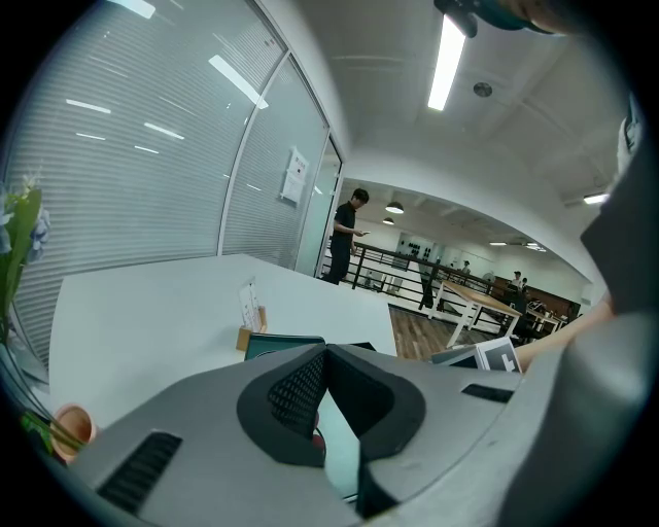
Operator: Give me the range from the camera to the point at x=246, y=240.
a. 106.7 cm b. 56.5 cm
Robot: a
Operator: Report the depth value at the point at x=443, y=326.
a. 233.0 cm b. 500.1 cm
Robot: a
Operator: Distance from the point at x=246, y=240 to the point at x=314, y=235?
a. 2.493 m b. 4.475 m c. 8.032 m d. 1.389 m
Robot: d
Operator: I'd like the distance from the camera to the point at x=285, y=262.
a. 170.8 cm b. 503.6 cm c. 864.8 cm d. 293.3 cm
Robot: a
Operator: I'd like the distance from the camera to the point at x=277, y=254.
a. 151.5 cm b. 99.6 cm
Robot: a
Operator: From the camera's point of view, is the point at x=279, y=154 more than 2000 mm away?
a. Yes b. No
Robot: b
